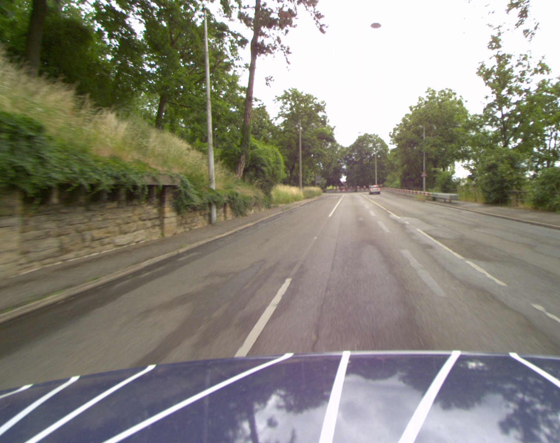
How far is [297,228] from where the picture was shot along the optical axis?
13.7m

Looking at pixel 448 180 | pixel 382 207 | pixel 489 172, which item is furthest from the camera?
pixel 448 180

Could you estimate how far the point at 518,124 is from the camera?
64.1ft

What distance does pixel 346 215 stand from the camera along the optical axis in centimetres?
1748

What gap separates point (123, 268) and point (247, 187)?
49.1ft

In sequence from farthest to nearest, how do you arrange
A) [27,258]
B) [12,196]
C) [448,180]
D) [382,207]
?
[448,180]
[382,207]
[27,258]
[12,196]

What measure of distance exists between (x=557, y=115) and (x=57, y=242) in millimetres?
30325

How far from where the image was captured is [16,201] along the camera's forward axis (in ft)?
22.3

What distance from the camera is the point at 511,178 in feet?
53.4

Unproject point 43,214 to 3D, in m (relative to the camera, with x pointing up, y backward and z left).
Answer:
(0.20, -7.35, 4.37)

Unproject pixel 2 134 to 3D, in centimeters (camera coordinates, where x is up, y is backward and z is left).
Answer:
(140, -599, 419)

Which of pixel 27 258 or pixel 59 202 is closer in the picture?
pixel 27 258

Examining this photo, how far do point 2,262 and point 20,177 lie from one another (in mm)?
1414

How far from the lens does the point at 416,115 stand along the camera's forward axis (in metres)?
37.3

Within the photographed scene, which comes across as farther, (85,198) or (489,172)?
(489,172)

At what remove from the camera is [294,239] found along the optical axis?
1060 cm

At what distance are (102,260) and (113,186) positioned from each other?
171 centimetres

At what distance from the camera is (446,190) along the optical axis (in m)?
27.8

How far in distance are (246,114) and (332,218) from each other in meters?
9.33

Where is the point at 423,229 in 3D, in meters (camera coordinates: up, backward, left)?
(-0.33, -11.08, -5.23)

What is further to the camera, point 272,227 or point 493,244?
point 272,227

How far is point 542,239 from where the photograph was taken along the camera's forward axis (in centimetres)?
829

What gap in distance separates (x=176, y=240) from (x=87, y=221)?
308 cm
